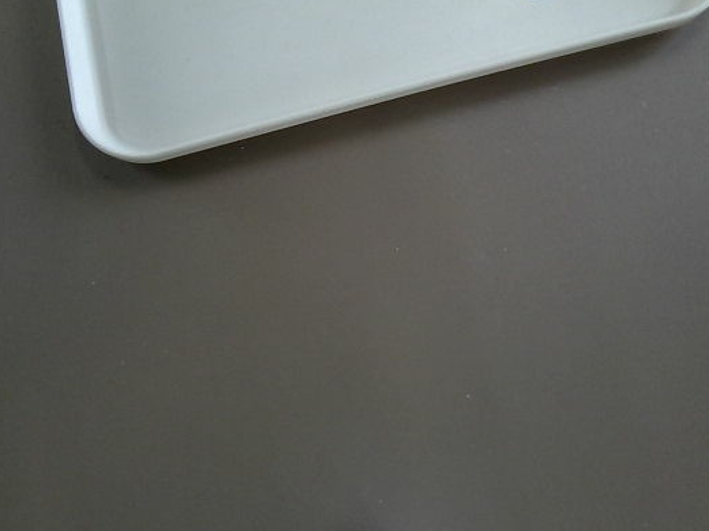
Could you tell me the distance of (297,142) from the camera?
29.2cm

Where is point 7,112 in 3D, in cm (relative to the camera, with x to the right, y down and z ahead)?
(-16.9, -7.5, 30.6)

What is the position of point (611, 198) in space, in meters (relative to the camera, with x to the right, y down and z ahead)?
(0.112, -0.029, 0.276)

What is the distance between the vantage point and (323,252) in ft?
0.92

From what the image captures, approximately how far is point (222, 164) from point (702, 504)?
246 mm

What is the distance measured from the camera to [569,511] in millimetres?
249

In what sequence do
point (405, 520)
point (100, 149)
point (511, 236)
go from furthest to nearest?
point (100, 149), point (511, 236), point (405, 520)

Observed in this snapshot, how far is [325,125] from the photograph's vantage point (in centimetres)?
29.3

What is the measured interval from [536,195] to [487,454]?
0.11 metres

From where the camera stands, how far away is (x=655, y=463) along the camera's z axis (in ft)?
0.82

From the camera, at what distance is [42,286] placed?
0.28 metres

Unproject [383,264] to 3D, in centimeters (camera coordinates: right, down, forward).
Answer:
(1.3, 0.0, 27.6)

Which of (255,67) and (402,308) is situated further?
(255,67)

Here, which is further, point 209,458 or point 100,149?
point 100,149

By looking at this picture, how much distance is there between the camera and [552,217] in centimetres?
27.6

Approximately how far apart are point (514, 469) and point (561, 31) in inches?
7.74

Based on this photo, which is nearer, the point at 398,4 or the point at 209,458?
the point at 209,458

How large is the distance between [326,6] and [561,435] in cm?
22.2

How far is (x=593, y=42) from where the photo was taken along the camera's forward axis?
283mm

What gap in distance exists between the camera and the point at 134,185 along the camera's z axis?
0.960 feet

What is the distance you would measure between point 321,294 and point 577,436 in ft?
0.40

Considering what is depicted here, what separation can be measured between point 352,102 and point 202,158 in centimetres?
7.4

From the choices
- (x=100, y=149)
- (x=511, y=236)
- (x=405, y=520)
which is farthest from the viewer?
(x=100, y=149)
